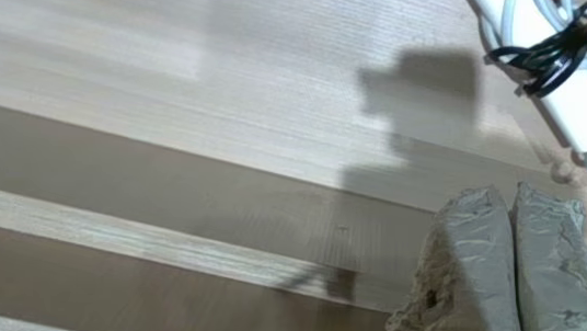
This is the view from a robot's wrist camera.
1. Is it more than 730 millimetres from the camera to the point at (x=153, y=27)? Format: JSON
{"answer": false}
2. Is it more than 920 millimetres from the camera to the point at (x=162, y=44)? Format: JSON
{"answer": false}
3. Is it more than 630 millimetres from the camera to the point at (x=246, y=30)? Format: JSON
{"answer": false}
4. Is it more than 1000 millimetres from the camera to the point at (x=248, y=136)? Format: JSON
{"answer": false}
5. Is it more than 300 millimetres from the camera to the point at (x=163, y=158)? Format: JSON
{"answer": true}
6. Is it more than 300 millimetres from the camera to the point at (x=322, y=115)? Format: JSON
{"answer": true}
